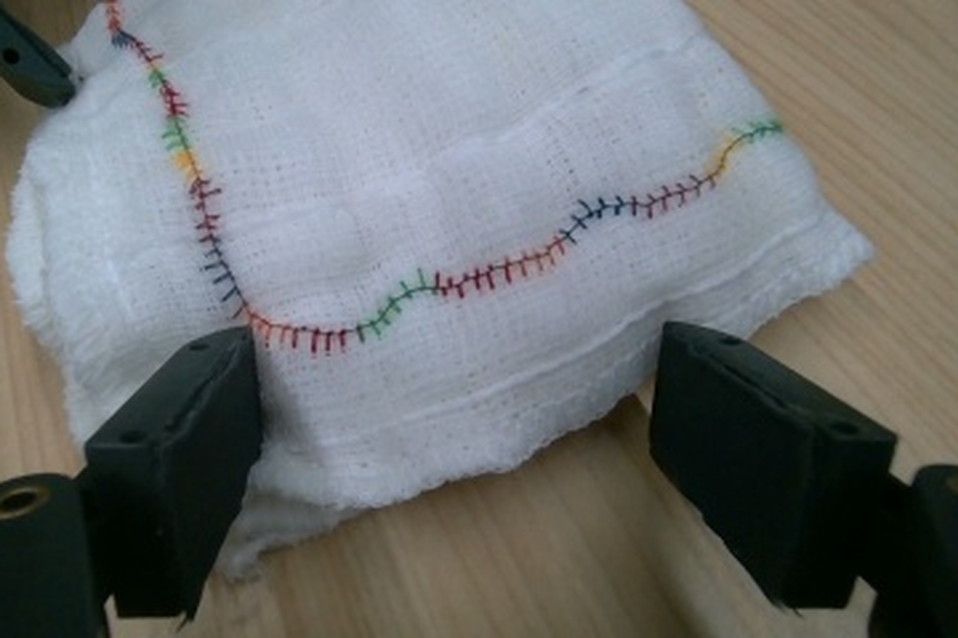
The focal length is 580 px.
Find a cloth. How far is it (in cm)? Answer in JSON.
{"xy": [445, 187], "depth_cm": 10.2}
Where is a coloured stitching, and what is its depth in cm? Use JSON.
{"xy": [294, 336], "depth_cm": 9.0}
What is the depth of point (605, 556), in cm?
9.6
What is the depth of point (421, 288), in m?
0.098
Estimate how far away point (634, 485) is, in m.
0.101
